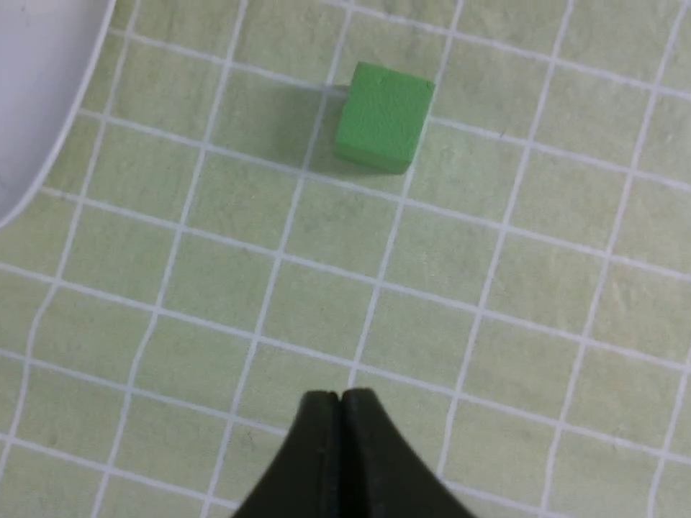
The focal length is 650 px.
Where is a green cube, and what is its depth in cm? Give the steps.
Location: (384, 116)
Endpoints: (342, 106), (421, 130)
Size in the image = √((421 - 342)² + (130 - 106)²) = 83 px
True size ≈ 3.5 cm
Depth = focal length · true size / size in the image = 650 · 3.5 / 83 = 27.4 cm
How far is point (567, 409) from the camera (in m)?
0.304
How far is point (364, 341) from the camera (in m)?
0.308
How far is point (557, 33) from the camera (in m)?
0.308
